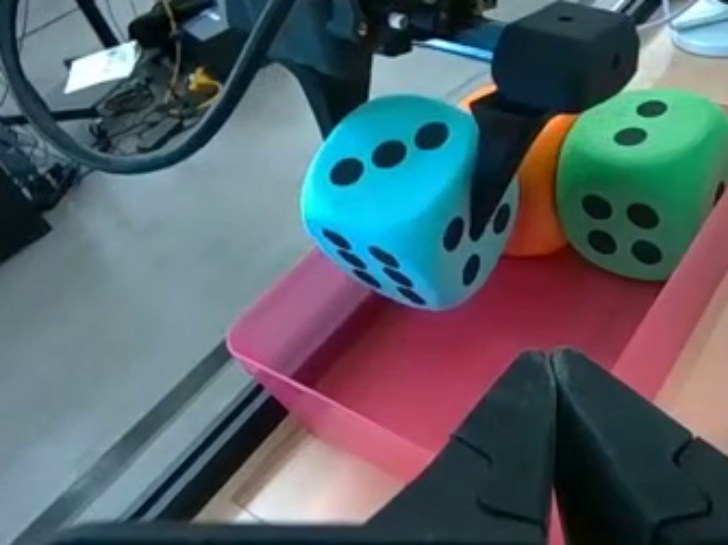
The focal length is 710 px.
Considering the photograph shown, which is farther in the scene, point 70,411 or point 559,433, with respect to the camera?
point 70,411

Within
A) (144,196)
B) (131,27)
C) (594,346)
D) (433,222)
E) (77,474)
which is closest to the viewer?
(433,222)

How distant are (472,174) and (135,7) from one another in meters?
3.95

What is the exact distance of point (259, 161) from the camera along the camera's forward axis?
8.386 ft

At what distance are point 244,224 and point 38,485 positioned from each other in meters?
0.91

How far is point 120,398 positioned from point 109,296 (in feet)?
1.54

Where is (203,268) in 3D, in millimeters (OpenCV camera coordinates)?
(-459, -15, 2178)

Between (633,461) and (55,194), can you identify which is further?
(55,194)

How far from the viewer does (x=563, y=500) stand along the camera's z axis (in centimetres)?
8.8

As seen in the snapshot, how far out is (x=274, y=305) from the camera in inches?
14.93

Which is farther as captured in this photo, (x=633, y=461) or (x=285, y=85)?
(x=285, y=85)

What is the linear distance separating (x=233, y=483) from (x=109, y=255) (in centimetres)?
216.8

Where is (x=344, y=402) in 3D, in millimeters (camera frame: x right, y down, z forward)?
(-9, 70, 388)

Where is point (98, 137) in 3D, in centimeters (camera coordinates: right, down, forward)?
(-107.6, -56.2, 312.0)

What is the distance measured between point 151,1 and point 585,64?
4011mm

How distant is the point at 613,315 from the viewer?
1.189ft

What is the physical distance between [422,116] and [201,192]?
7.541 ft

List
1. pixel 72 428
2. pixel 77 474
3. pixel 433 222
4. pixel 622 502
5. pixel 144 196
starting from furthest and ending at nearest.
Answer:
pixel 144 196, pixel 72 428, pixel 77 474, pixel 433 222, pixel 622 502

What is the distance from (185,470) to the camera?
0.38 metres

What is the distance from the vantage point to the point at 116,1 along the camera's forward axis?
396.1 centimetres

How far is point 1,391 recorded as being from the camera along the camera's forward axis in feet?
6.75

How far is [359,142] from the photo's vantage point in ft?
1.04

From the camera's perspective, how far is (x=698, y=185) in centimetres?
32.3
